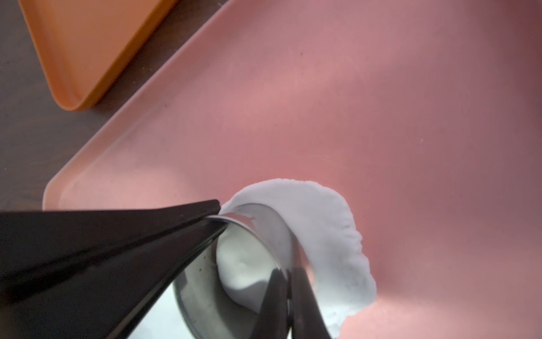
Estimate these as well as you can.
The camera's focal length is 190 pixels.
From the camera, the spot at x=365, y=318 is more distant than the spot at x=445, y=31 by 3.5 cm.
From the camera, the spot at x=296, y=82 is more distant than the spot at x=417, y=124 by 2.1 cm.
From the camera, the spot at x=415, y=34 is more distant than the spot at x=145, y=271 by 3.4 cm.
